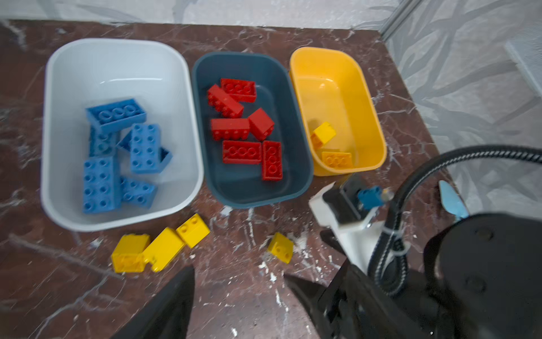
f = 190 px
Comparing the blue lego at [144, 147] with the yellow tub at [377, 123], the object at greater depth is the yellow tub.
The longest side of the blue lego at [144, 147] is approximately 6 cm.
A straight line from the white tub at [47, 132] to the yellow tub at [377, 123] would be 49 cm long.
Of the red legos at [242, 151] and the teal tub at [254, 204], the one in front from the camera's view is the teal tub.
